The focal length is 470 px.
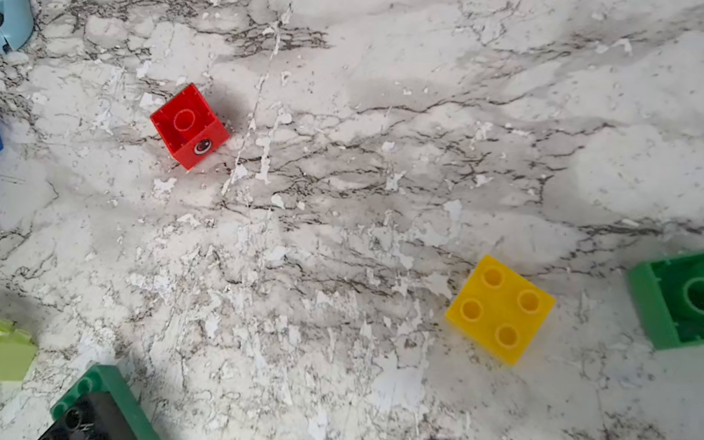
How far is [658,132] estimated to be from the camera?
0.244 metres

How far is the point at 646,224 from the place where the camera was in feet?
0.765

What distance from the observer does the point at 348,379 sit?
0.743 ft

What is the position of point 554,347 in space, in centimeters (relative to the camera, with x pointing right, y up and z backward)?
(8.5, -5.1, -22.3)

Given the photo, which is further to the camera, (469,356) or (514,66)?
(514,66)

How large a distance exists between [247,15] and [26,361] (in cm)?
23.5

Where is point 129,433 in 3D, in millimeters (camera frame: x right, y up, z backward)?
(-103, -92, -206)

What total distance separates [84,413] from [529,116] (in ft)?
0.819

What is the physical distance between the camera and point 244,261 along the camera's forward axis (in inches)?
9.78

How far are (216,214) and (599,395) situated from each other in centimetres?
19.6

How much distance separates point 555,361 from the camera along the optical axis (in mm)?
221

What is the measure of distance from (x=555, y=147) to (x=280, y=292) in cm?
15.1

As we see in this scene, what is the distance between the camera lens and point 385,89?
267 mm

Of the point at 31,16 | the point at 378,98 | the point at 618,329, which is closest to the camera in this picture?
the point at 618,329

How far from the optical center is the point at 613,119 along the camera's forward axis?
0.249 metres

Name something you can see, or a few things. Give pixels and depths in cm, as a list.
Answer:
- yellow square brick [501, 307]: 21.0 cm
- red brick [190, 128]: 25.1 cm
- upturned green square brick [700, 295]: 20.8 cm

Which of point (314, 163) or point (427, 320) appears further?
point (314, 163)

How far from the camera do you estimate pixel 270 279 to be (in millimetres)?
244
